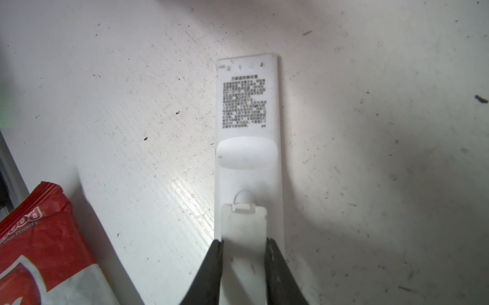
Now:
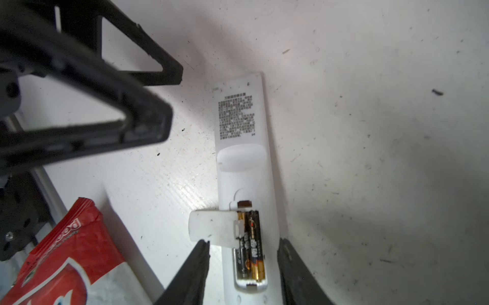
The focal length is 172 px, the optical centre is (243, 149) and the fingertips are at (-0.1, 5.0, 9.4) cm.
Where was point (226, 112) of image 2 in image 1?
[232, 95]
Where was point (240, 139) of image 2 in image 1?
[247, 130]
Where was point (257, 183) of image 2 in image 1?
[264, 185]
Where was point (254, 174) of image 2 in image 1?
[261, 173]
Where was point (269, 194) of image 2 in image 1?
[277, 199]
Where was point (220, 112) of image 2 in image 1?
[225, 96]
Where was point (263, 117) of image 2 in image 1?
[277, 106]
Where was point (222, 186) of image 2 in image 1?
[221, 184]
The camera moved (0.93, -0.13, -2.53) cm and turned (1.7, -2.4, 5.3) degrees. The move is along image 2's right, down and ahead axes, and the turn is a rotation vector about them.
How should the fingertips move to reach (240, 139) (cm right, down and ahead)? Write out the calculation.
Same point in image 1: (247, 130)
Lens distortion: small
Without the rotation = (247, 130) rotated by (-1.7, 2.4, -5.3) degrees = (253, 134)
Parallax in x = 253 - 240 = 13 px
Pixels from centre = 253 - 243 = 10 px
Depth = (focal length * move right - pixels from centre * move ahead) / parallax = (172 * 0.93 - 10 * (-2.53)) / 13 = (159.96 - (-25.3)) / 13 = 185.26 / 13 = 14.3 cm
Right of the camera = (x - centre x) * depth / focal length = (240 - 243) * 14.3 / 172 = -0.2 cm
Down from the camera = (y - centre y) * depth / focal length = (139 - 149) * 14.3 / 172 = -0.8 cm
From the fingertips = (right, down, depth) - fingertips = (-0.2, -0.8, 14.3) - (-0.1, 5.0, 9.4) = (-0.1, -5.8, 4.9) cm
Between the fingers? no
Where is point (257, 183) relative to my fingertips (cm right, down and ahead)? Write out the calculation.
Same point in image 1: (264, 185)
Lens distortion: small
Without the rotation = (264, 185) rotated by (-1.7, 2.4, -5.3) degrees = (275, 188)
Parallax in x = 275 - 257 = 18 px
Pixels from centre = 275 - 243 = 32 px
Depth = (focal length * move right - pixels from centre * move ahead) / parallax = (172 * 0.93 - 32 * (-2.53)) / 18 = (159.96 - (-80.96)) / 18 = 240.92 / 18 = 13.4 cm
Right of the camera = (x - centre x) * depth / focal length = (257 - 243) * 13.4 / 172 = 1.1 cm
Down from the camera = (y - centre y) * depth / focal length = (183 - 149) * 13.4 / 172 = 2.6 cm
From the fingertips = (right, down, depth) - fingertips = (1.1, 2.6, 13.4) - (-0.1, 5.0, 9.4) = (1.2, -2.4, 4.0) cm
Between the fingers? no
